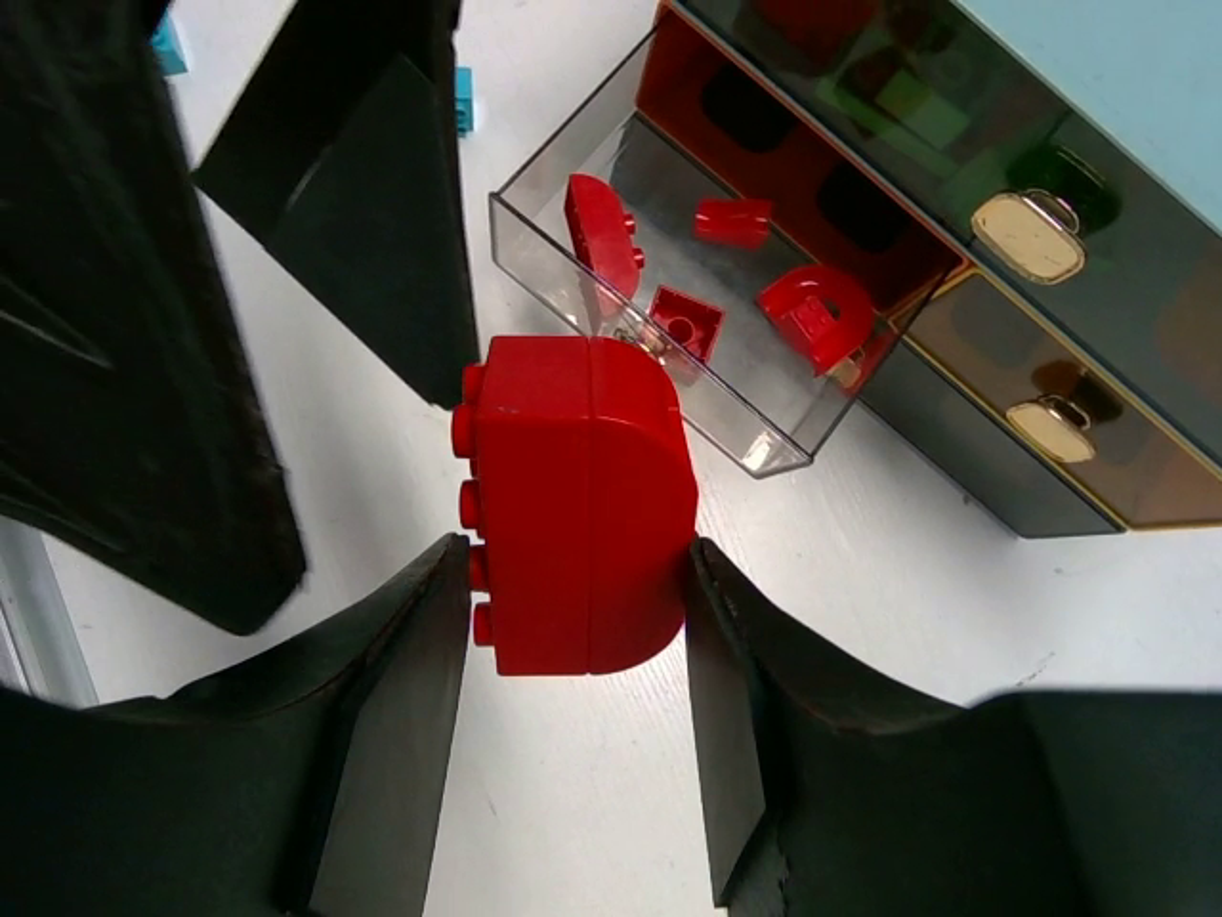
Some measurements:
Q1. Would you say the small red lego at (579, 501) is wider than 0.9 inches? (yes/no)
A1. yes

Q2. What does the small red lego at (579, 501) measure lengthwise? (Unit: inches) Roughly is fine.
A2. around 3 inches

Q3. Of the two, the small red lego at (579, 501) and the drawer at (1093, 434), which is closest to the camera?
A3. the small red lego

